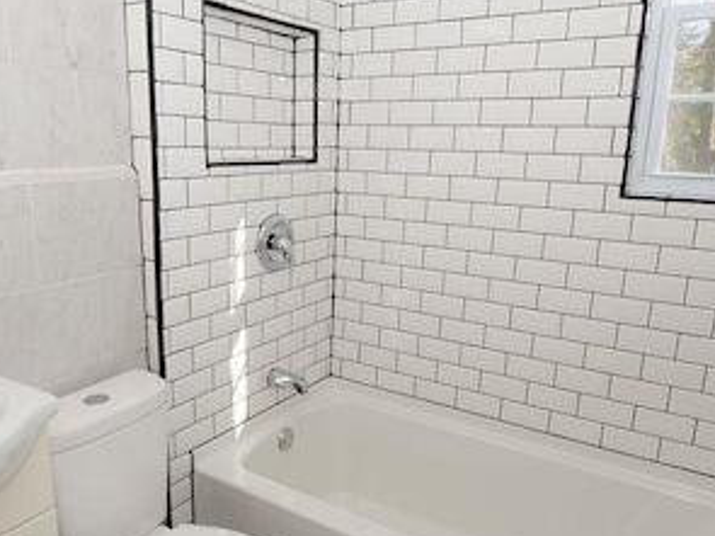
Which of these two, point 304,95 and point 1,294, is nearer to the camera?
point 1,294

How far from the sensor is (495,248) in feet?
6.90

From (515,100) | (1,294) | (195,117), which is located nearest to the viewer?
(1,294)

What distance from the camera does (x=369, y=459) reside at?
232 cm

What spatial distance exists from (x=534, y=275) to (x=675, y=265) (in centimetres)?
40

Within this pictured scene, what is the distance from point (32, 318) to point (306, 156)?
114 cm

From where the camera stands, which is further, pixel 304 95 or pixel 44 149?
pixel 304 95

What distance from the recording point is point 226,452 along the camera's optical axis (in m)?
1.88

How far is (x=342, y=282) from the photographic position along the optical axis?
95.6 inches

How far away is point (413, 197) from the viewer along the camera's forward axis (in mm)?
2231

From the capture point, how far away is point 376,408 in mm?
2313

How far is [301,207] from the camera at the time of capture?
7.17ft

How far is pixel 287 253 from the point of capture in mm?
2056

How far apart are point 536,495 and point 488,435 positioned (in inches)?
9.6

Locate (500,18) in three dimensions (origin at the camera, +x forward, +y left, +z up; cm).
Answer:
(199, -44, 78)

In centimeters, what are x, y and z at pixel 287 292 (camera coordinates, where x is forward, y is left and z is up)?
(217, 26, -9)

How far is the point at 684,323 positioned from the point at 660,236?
0.27 meters

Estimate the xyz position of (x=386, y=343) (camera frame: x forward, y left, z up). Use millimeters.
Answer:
(2379, -102, -302)

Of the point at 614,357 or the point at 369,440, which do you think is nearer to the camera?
the point at 614,357

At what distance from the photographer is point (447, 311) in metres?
2.23

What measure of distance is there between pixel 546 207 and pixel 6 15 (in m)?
1.59

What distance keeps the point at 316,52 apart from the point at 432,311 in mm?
1026

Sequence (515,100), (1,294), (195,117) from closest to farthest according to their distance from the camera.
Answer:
(1,294) → (195,117) → (515,100)
